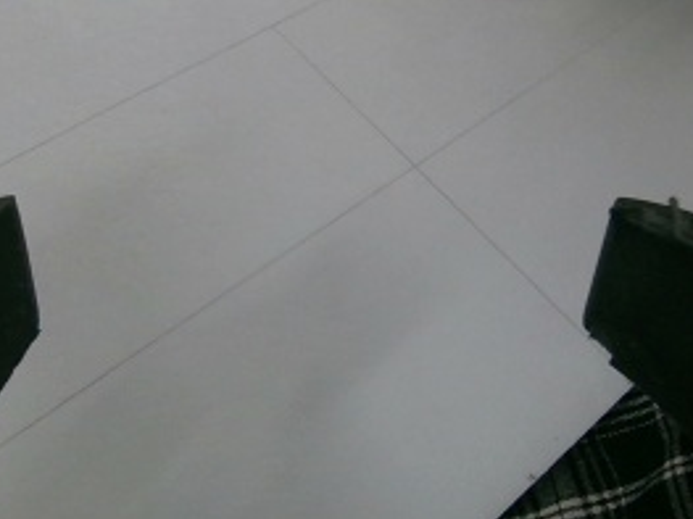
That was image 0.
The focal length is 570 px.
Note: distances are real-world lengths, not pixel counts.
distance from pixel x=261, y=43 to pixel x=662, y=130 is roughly 17.3cm
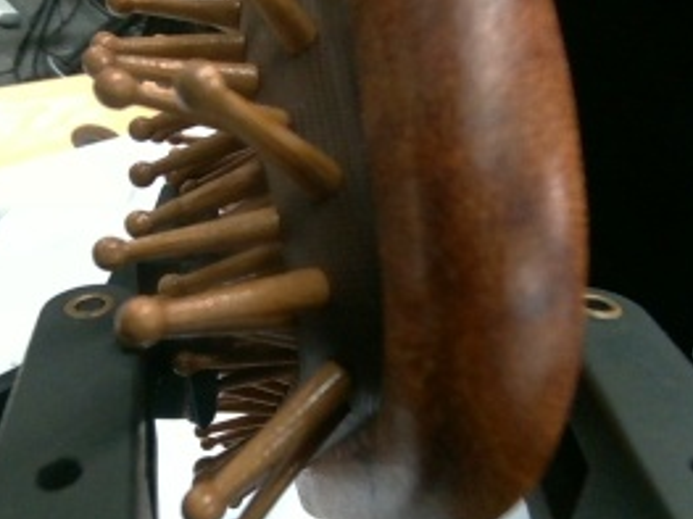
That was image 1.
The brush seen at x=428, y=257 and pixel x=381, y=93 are 1.7cm apart.
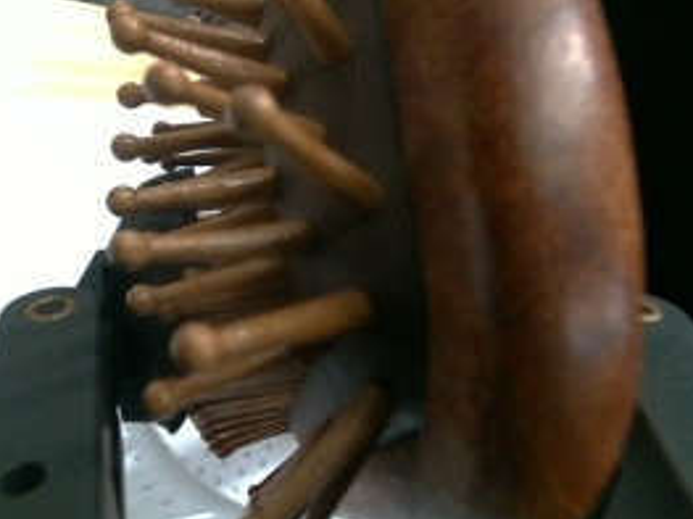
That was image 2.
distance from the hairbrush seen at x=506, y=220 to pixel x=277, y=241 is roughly 3.4cm
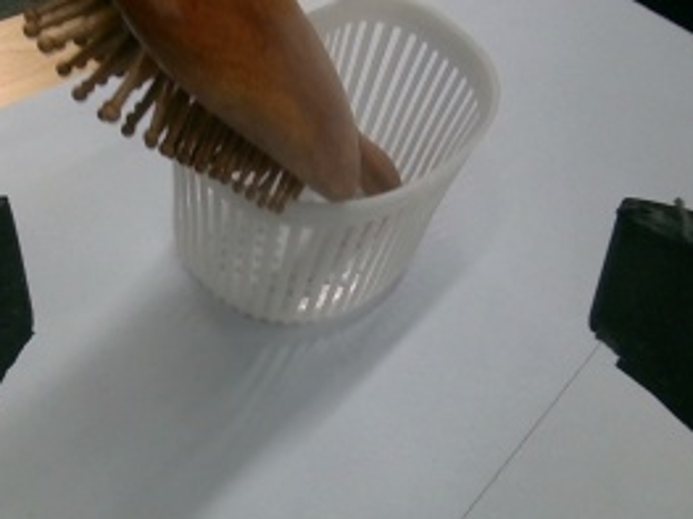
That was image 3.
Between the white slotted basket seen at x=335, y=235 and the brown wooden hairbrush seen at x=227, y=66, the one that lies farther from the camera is the white slotted basket.
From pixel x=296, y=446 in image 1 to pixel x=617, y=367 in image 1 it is 4.2cm.
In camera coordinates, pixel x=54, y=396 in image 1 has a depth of 6.3cm.
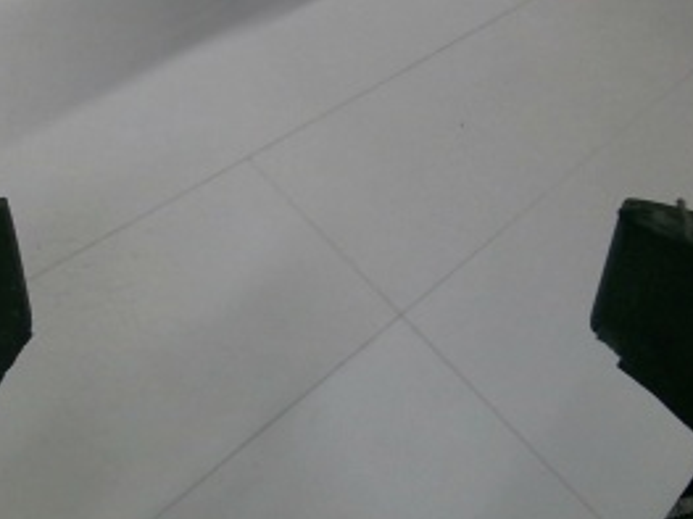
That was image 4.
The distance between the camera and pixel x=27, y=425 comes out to 16.8cm.
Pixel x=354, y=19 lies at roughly 30.8cm from the camera.
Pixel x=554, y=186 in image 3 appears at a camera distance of 35.8cm.
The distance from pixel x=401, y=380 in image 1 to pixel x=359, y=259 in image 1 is 1.6cm.
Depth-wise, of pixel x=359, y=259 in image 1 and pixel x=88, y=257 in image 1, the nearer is pixel x=359, y=259 in image 1.
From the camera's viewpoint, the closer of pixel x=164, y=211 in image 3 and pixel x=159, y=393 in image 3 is pixel x=159, y=393 in image 3.
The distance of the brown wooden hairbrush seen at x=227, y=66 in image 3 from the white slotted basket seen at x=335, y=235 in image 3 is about 9.6cm.
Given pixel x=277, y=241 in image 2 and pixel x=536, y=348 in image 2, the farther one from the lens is pixel x=277, y=241 in image 2.
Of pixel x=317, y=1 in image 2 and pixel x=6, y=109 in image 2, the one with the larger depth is pixel x=6, y=109 in image 2.
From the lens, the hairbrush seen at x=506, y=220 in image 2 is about 5.5cm away.
